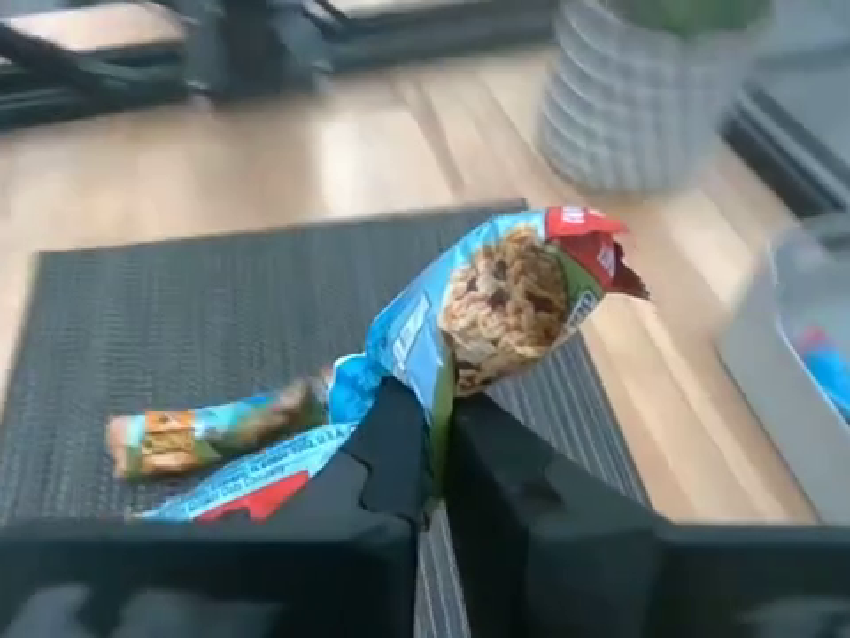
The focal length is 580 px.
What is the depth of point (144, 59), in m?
0.52
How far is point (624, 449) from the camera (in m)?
0.33
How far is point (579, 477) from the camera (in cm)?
6.9
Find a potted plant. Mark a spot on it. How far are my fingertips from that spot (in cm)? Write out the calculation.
Where the fingertips would meet: at (431, 415), depth ~ 10.9 cm
Potted plant: at (652, 62), depth ~ 34.6 cm
Forward = object depth - fingertip depth = 34.6 - 10.9 = 23.7 cm
Right of the fingertips ~ 15.8 cm
Down from the fingertips ~ -17.3 cm
Total distance = sqrt(forward**2 + right**2 + down**2) = sqrt(23.7**2 + 15.8**2 + (-17.3)**2) = 33.3 cm
